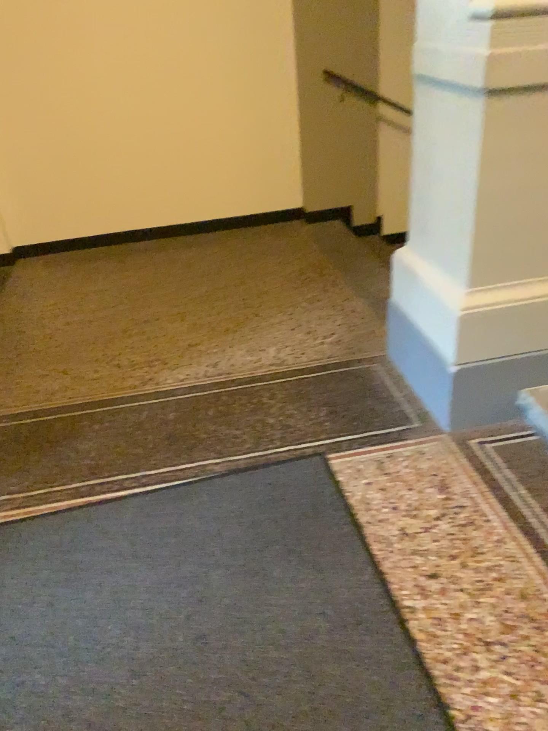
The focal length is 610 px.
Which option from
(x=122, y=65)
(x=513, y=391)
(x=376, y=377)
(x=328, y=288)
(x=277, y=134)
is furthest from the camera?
(x=277, y=134)

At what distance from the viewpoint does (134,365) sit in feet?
9.64

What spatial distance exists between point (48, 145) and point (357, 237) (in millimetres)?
2194

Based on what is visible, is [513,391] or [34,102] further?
[34,102]

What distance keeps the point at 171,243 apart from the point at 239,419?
2315 millimetres

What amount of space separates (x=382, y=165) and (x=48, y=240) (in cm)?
253

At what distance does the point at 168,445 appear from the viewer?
7.75ft

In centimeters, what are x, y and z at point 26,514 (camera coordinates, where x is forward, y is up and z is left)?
(210, -54, 85)

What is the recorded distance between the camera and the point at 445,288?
221 cm

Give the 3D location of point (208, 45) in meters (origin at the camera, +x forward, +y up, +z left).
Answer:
(4.01, 2.06, 0.43)

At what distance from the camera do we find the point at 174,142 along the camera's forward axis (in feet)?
14.0

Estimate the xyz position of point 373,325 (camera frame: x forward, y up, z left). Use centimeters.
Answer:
(308, 16, -51)

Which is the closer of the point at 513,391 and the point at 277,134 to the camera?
the point at 513,391

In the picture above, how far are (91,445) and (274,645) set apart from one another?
3.86 feet

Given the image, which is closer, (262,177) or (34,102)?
(34,102)

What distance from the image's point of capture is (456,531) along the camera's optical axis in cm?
186

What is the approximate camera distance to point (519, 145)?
1.84 meters

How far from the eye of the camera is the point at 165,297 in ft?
11.9

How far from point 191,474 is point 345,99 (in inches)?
122

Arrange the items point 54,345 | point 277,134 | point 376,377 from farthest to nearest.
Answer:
point 277,134 > point 54,345 > point 376,377

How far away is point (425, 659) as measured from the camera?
1.51m

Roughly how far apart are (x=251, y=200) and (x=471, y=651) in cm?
367

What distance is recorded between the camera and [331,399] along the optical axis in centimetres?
254
